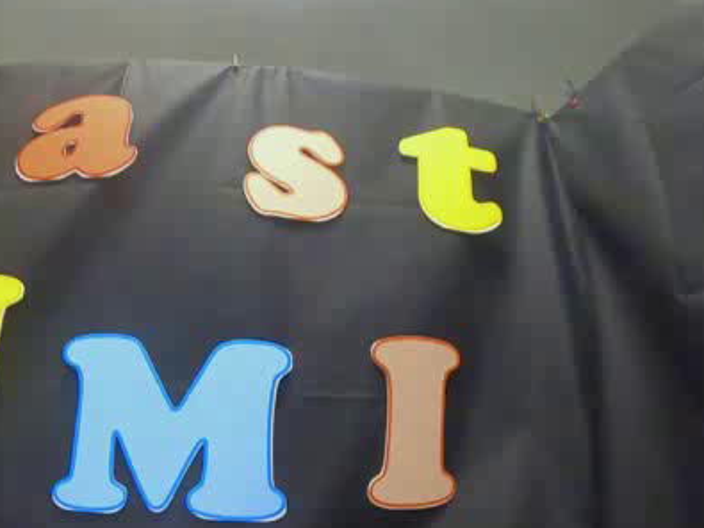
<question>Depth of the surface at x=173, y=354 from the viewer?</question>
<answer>Maybe 81.6 centimetres.</answer>
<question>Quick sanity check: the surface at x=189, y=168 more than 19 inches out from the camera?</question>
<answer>yes</answer>
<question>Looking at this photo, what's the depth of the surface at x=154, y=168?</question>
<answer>The surface at x=154, y=168 sits about 96.0 centimetres away.</answer>
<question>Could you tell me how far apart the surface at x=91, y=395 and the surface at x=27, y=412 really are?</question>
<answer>I'd say 10.1 centimetres.</answer>
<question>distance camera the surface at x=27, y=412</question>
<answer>About 71.3 centimetres from the camera.</answer>
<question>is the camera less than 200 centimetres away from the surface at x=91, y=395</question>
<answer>yes</answer>
